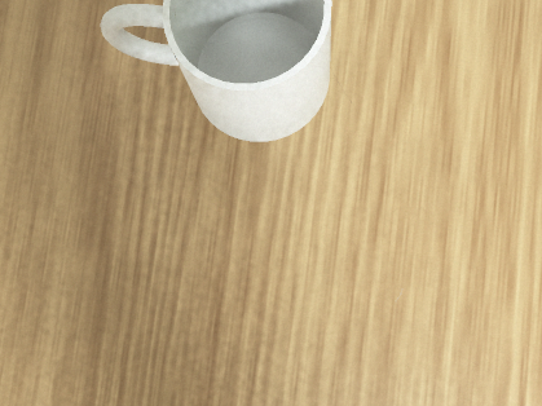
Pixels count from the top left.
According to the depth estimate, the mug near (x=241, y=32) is 43.8 cm from the camera.
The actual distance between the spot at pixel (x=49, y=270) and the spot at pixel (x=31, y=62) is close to 11.4 cm.
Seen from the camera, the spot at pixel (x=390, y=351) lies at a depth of 40.7 cm.
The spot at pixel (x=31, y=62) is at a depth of 44.7 cm.
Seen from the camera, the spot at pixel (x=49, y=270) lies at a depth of 42.5 cm.
